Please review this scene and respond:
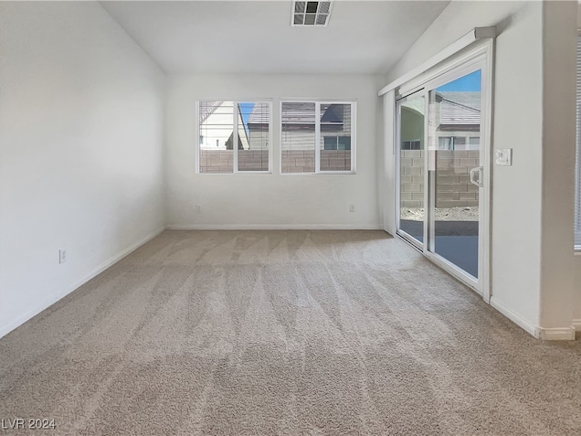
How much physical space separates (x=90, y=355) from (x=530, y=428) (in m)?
2.21

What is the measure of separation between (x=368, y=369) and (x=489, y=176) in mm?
1875

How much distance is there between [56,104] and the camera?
320cm

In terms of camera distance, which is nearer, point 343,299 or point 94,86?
point 343,299

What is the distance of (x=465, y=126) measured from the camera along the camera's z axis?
149 inches

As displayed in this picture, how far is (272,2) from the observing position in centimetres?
380

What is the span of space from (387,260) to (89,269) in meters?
3.11

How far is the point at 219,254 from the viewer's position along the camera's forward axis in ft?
16.2

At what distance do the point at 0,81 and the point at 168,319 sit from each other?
1.85m

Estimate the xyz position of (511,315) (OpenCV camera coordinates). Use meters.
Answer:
(1.53, 0.68, 2.82)

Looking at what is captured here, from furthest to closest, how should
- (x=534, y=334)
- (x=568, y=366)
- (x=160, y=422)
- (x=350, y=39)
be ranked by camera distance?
(x=350, y=39) > (x=534, y=334) > (x=568, y=366) > (x=160, y=422)

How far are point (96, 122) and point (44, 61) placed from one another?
0.95 m

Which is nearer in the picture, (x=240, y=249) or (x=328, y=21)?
(x=328, y=21)

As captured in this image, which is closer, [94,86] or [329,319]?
[329,319]

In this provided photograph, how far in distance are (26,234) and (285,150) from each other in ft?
14.8

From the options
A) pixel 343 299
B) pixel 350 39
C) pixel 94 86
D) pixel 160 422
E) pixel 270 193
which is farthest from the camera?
pixel 270 193

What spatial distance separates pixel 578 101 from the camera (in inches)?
104

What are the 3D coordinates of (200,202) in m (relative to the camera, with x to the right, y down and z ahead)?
(-1.49, -0.26, 6.74)

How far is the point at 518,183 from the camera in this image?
108 inches

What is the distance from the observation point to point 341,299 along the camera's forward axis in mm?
3285

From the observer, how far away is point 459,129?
12.9ft

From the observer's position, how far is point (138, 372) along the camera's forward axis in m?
2.11

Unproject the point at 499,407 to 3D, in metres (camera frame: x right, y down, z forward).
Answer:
(0.92, 0.83, 1.79)
